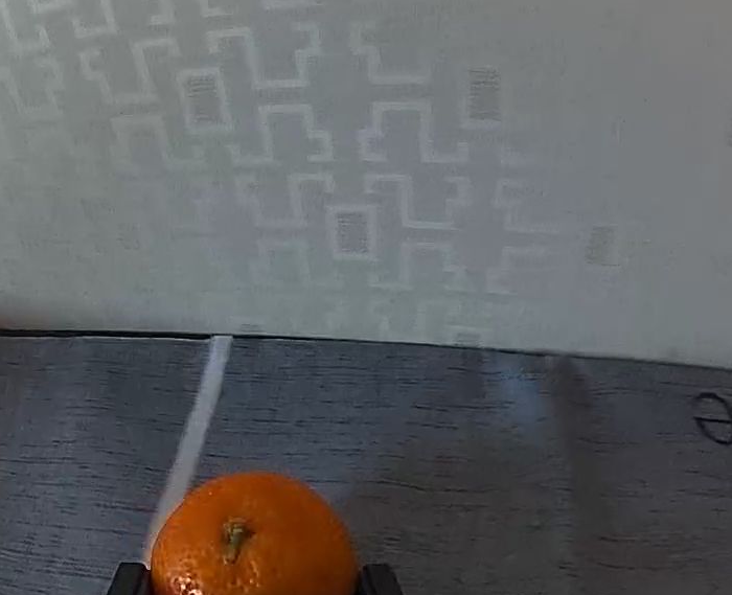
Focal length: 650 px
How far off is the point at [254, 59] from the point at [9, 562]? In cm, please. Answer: Approximately 12.9 centimetres
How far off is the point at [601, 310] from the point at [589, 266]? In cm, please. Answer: Approximately 1.6 centimetres
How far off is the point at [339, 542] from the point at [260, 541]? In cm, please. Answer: Approximately 1.5 centimetres
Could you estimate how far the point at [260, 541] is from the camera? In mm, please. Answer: Approximately 99 millimetres
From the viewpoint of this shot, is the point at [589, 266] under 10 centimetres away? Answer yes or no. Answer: No
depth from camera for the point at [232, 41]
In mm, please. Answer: Approximately 130 millimetres
